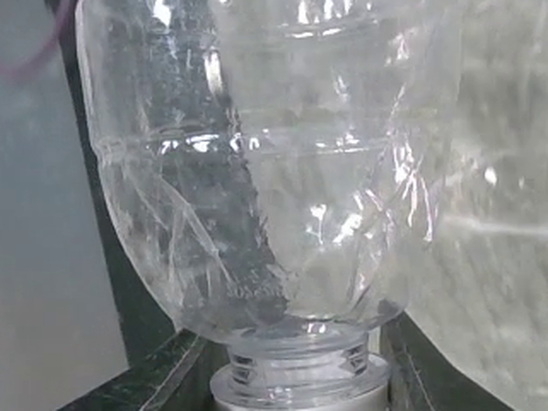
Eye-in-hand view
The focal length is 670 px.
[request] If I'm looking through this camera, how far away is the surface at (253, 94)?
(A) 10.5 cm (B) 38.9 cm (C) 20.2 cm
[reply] (A)
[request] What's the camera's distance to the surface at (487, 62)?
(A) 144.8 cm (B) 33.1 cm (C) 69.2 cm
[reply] (B)
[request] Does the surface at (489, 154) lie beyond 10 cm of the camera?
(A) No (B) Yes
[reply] (B)
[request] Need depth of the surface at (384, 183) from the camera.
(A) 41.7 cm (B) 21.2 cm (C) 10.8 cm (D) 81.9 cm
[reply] (C)
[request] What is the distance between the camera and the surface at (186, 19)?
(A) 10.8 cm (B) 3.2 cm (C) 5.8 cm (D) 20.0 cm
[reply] (A)
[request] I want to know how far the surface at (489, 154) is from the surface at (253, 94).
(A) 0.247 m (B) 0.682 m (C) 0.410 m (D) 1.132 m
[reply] (A)
